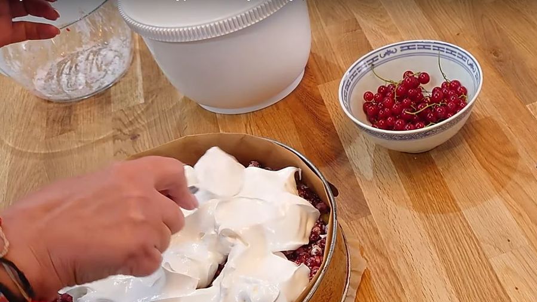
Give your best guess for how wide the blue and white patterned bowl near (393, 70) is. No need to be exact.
13 cm wide.
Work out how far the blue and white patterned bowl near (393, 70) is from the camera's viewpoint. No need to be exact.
Maybe 74 cm.
